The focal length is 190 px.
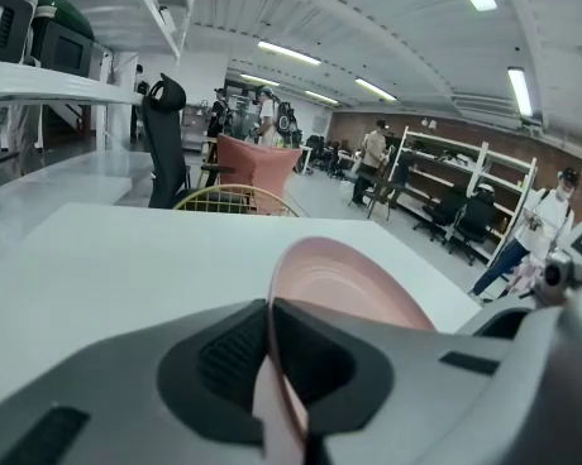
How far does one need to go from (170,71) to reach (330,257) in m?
5.203

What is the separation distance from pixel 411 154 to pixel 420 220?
5.213 ft

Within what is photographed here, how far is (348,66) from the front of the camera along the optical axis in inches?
126.22

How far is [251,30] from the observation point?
7.740 feet

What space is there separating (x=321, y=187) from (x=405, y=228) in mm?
1882

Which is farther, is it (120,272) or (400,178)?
(400,178)

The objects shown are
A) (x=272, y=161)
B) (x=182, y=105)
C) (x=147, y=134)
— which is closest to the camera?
(x=147, y=134)

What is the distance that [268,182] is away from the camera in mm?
1454

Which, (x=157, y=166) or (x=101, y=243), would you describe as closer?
(x=101, y=243)

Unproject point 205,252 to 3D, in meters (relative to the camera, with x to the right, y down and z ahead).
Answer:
(-0.130, 0.032, 0.276)

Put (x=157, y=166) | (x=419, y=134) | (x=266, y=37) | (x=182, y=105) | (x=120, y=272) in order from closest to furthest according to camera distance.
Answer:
(x=120, y=272), (x=157, y=166), (x=182, y=105), (x=266, y=37), (x=419, y=134)

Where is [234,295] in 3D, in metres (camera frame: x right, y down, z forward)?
(-0.069, 0.080, 0.230)

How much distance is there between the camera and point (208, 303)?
8.10 inches

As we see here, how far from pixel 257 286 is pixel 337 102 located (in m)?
6.072

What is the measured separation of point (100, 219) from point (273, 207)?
143.0 centimetres

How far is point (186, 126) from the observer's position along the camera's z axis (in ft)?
12.267

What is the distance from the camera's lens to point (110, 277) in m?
0.176

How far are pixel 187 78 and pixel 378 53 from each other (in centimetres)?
414.1

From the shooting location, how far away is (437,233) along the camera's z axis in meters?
3.402

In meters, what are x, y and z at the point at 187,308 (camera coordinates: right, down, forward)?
(-0.112, 0.088, 0.191)

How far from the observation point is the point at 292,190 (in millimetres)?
3488

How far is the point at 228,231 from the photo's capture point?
0.337 metres

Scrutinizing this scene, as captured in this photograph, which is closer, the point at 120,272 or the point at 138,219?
the point at 120,272
